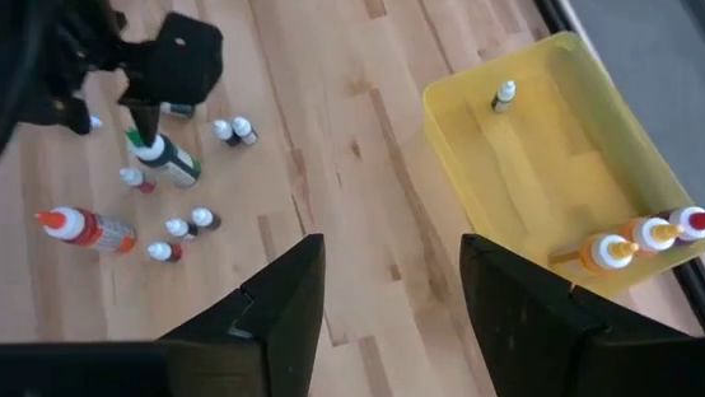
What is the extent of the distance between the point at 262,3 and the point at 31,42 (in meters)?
0.377

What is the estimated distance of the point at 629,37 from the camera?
1445 millimetres

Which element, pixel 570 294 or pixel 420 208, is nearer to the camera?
pixel 570 294

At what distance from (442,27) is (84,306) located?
52.2 cm

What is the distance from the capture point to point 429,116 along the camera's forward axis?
17.00 inches

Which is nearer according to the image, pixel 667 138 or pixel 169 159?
pixel 169 159

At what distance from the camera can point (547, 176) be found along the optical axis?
457mm

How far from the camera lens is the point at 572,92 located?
468 millimetres

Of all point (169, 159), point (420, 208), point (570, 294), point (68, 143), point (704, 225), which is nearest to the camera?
point (570, 294)

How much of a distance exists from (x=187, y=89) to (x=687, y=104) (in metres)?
1.675

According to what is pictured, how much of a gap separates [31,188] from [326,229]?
1.147 feet

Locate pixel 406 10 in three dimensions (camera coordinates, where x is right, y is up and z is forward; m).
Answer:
(0.070, 0.241, 0.523)

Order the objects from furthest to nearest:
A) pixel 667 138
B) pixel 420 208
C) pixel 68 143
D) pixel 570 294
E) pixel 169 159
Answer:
1. pixel 667 138
2. pixel 68 143
3. pixel 420 208
4. pixel 169 159
5. pixel 570 294

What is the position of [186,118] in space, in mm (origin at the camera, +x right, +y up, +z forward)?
(-199, 96, 499)

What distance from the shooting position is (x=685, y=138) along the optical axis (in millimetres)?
1334

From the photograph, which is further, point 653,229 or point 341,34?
point 341,34

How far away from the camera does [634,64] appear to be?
4.645 ft

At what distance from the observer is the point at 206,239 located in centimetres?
45.9

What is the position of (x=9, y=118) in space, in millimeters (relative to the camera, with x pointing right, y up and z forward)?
(-188, 44, 228)

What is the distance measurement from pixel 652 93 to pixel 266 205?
1500mm

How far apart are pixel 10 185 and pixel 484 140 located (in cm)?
55.3

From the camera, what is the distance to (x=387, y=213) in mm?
457

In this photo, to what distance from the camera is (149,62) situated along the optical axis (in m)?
0.282
